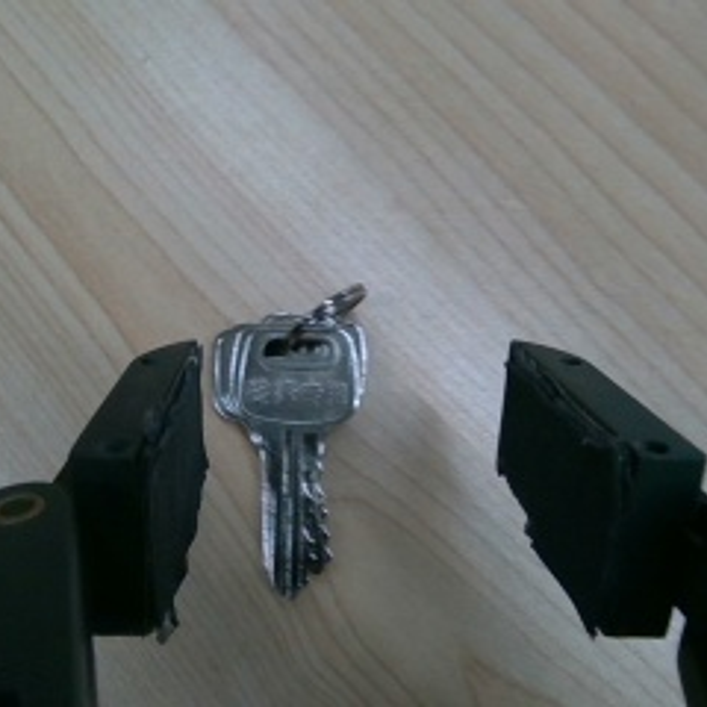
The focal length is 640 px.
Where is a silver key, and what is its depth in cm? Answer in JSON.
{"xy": [290, 360], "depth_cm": 12.8}
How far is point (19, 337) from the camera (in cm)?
14.1
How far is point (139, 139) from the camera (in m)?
0.150
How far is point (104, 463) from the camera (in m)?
0.069
